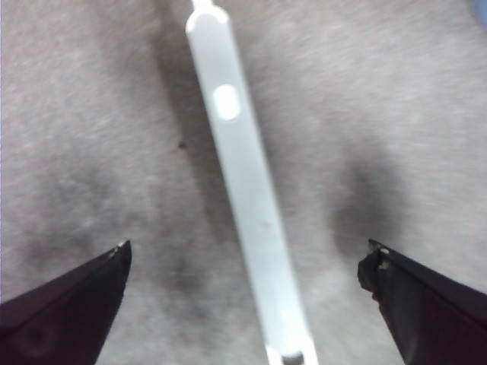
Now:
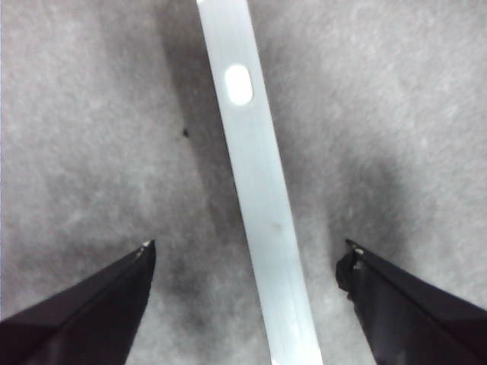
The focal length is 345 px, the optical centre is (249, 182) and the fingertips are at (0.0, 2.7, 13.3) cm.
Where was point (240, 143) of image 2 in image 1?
[228, 152]
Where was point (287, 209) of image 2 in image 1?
[275, 209]
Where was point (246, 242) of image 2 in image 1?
[238, 239]
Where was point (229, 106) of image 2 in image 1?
[218, 120]
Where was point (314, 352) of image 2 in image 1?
[303, 334]
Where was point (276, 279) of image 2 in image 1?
[268, 271]
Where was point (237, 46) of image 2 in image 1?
[223, 69]
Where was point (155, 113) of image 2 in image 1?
[154, 128]
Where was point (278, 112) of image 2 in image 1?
[263, 124]
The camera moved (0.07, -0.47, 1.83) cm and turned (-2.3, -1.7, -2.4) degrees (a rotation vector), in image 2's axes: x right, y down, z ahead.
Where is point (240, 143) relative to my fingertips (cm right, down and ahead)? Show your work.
Match in image 1: (228, 152)
Lens distortion: small
Corrected for the turn = (228, 152) rotated by (2.3, 1.7, 2.4) degrees = (240, 137)
Disparity in y = 137 - 143 = -6 px, too small to triangulate
Depth by eye ≈ 12.4 cm
Right of the camera = (x - centre x) × depth / focal length = (240 - 249) × 12.4 / 345 = -0.3 cm
Down from the camera = (y - centre y) × depth / focal length = (143 - 182) × 12.4 / 345 = -1.4 cm
Offset = (right, down, depth) - fingertips = (-0.3, -1.4, 12.4) - (0.0, 2.7, 13.3) = (-0.3, -4.1, -0.9) cm
Between the fingers? no
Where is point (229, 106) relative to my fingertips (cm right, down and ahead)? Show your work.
Match in image 1: (218, 120)
Lens distortion: small
Corrected for the turn = (218, 120) rotated by (2.3, 1.7, 2.4) degrees = (231, 105)
Disparity in x = 231 - 229 = 2 px, too small to triangulate
Depth by eye ≈ 12.4 cm
Right of the camera = (x - centre x) × depth / focal length = (229 - 249) × 12.4 / 345 = -0.7 cm
Down from the camera = (y - centre y) × depth / focal length = (106 - 182) × 12.4 / 345 = -2.7 cm
Offset = (right, down, depth) - fingertips = (-0.7, -2.7, 12.4) - (0.0, 2.7, 13.3) = (-0.7, -5.4, -0.9) cm
Between the fingers? no
